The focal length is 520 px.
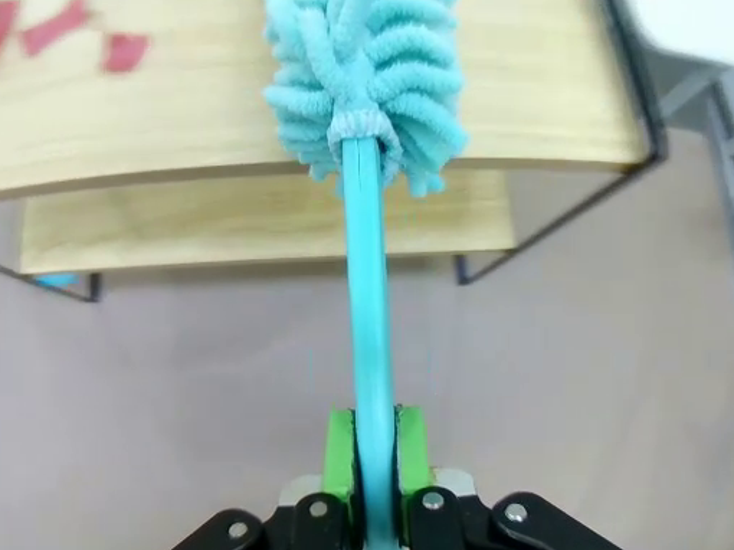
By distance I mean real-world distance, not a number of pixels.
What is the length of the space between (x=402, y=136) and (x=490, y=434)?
45.3cm

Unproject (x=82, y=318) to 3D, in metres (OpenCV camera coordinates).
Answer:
(-0.308, 0.046, 0.509)

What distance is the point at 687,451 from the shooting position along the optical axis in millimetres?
543

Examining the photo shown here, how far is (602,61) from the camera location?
227 millimetres

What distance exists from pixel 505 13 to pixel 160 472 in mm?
509

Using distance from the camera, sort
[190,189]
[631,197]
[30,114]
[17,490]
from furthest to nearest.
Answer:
[631,197], [17,490], [190,189], [30,114]

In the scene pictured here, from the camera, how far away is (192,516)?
19.03 inches

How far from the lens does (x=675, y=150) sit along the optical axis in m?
0.621

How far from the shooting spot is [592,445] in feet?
1.753

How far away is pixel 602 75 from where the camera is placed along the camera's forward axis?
0.226m

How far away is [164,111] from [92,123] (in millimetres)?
33

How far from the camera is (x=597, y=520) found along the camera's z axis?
1.704 ft

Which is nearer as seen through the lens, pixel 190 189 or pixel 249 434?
pixel 190 189

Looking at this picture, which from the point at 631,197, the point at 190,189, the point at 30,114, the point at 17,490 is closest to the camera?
the point at 30,114

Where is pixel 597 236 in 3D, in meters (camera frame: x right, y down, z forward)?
(0.275, -0.046, 0.582)

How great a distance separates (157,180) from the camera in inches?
8.13

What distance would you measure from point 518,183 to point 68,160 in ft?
1.632

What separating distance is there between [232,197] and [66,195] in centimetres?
14.2

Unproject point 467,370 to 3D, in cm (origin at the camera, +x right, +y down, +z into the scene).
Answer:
(10.6, 10.0, 53.7)

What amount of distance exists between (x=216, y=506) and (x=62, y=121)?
0.424 metres

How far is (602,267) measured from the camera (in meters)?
0.575

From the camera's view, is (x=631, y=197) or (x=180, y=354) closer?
(x=180, y=354)

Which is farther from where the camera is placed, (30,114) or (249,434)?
(249,434)
